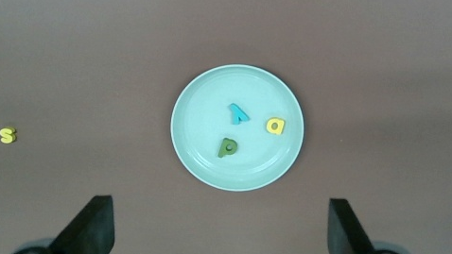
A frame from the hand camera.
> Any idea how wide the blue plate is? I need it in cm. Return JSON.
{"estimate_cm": 19.8}
